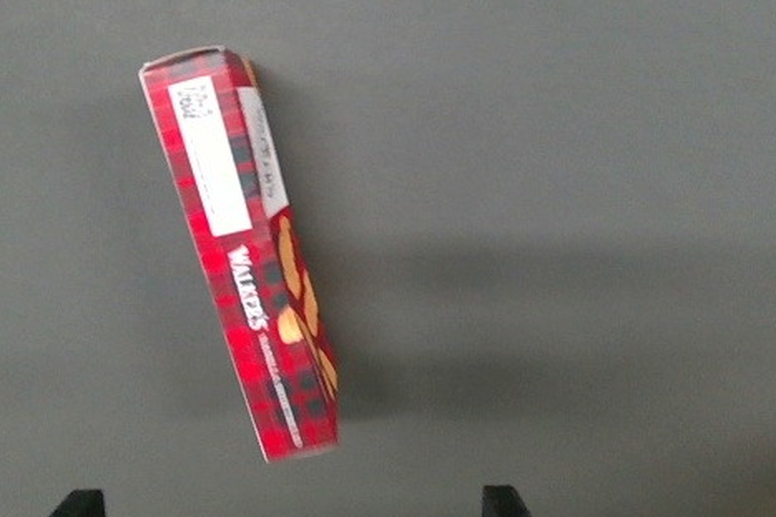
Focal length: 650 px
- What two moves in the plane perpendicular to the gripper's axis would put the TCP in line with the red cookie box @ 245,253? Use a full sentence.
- To center the red cookie box @ 245,253 on the tool axis, the gripper moves 3.2 centimetres left and 4.1 centimetres up.
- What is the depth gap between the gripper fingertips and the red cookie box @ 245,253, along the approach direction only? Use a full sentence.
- The approach depth from the fingertips to the red cookie box @ 245,253 is about 16.3 centimetres.
